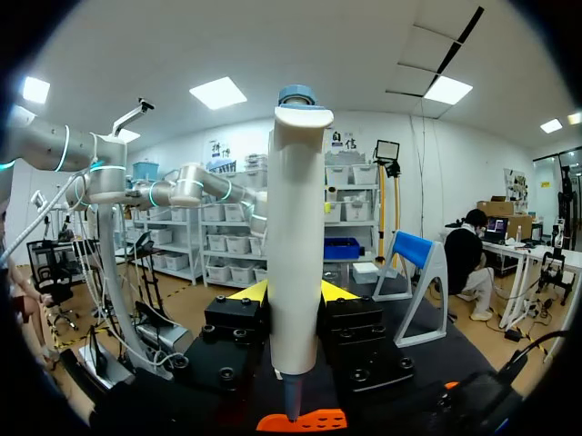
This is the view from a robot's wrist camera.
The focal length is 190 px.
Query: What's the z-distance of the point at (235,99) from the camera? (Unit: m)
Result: approx. 2.18 metres
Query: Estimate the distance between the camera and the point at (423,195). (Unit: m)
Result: approx. 2.41 metres
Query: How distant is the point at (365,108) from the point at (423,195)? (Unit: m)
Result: approx. 1.59 metres
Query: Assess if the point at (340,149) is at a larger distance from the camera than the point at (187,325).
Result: yes
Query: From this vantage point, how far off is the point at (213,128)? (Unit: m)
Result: approx. 3.01 metres
